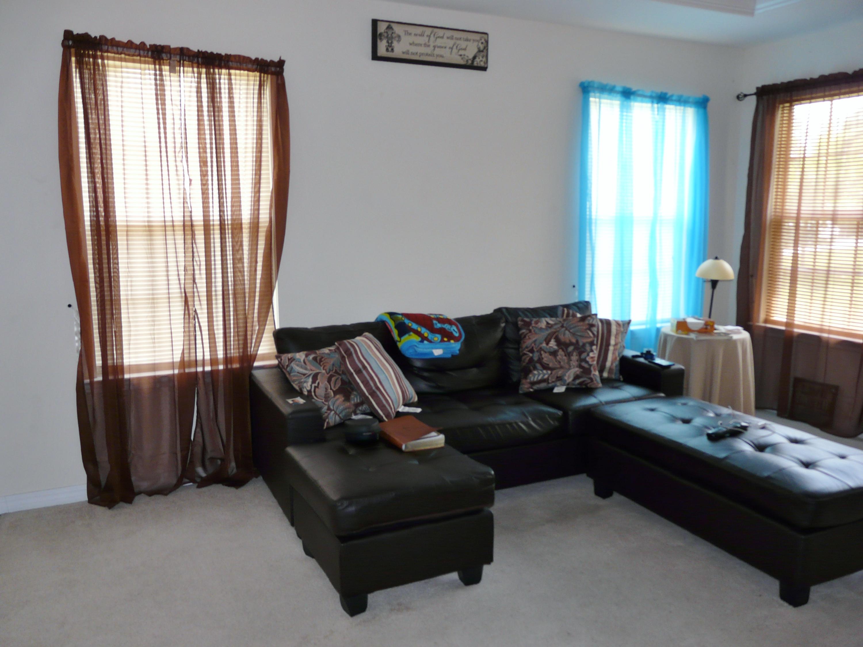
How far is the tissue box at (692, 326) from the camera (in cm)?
417.1
